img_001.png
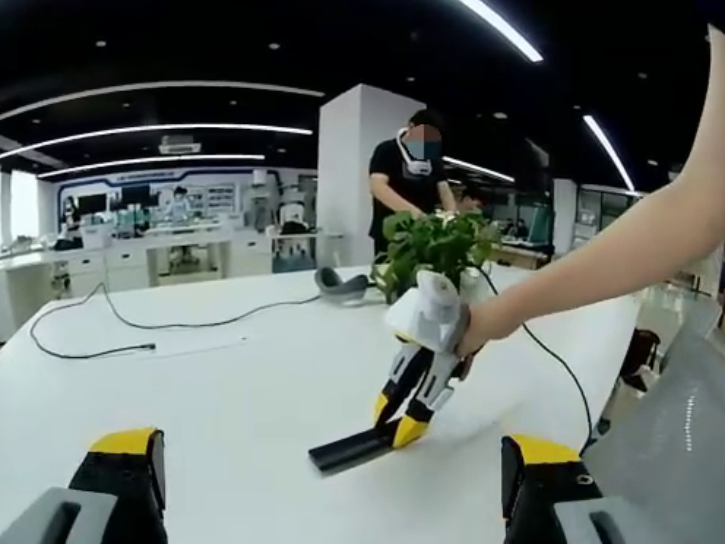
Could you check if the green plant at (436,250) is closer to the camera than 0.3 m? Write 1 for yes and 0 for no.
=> 0
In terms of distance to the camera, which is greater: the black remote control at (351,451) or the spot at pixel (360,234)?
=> The spot at pixel (360,234).
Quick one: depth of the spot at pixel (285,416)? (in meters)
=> Around 0.38 m.
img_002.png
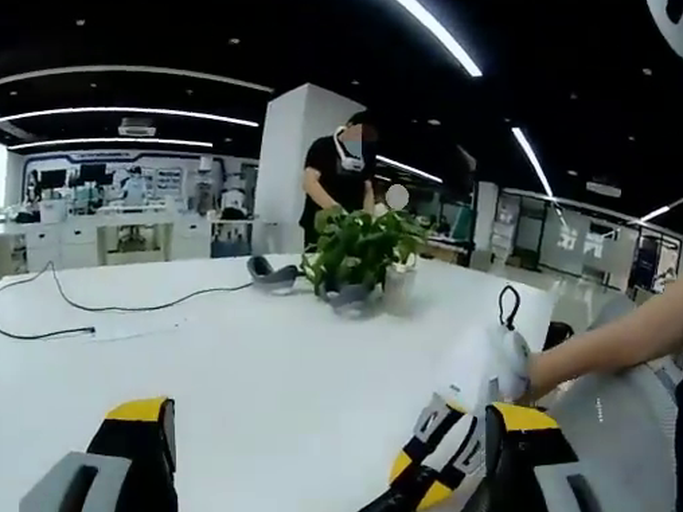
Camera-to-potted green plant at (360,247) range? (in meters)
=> Around 0.77 m.
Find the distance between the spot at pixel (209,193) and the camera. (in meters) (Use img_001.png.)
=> Around 4.81 m.
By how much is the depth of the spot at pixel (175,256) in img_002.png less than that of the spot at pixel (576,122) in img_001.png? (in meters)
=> 0.51 m.
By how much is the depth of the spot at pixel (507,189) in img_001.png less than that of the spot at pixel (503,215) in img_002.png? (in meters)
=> 0.79 m.
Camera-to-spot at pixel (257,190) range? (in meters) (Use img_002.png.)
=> Around 3.70 m.
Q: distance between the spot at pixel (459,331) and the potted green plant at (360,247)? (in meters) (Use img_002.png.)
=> Around 0.35 m.
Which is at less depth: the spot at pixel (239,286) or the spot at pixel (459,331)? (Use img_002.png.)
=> The spot at pixel (459,331).
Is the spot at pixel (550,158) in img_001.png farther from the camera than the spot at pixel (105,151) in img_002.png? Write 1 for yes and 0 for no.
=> 0
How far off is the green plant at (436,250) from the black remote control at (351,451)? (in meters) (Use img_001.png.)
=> Around 0.58 m.
